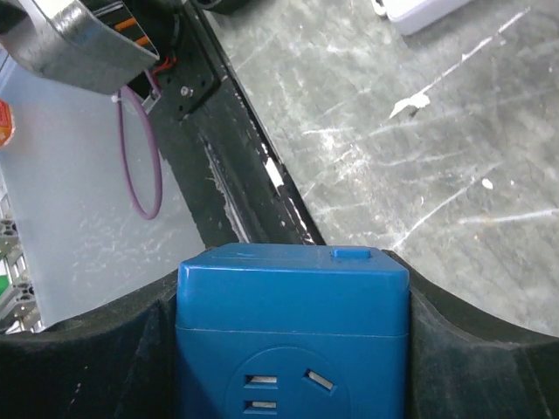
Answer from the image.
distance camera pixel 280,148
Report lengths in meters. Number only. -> 0.356
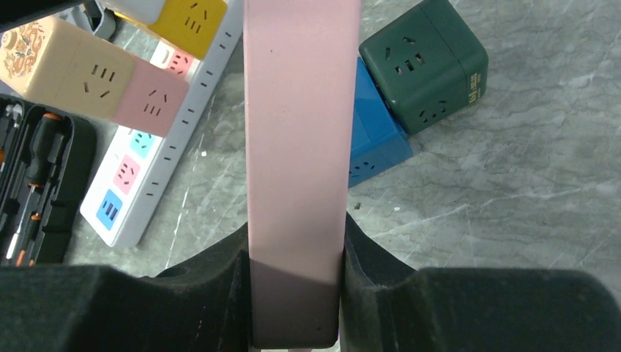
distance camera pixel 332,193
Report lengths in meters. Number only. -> 0.084
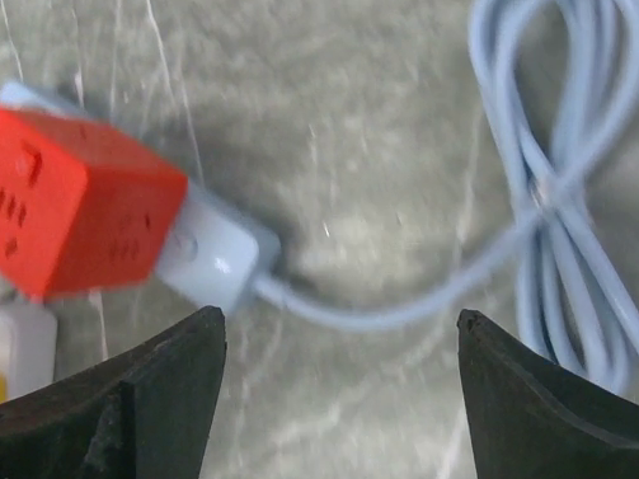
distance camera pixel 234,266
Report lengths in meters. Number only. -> 0.252
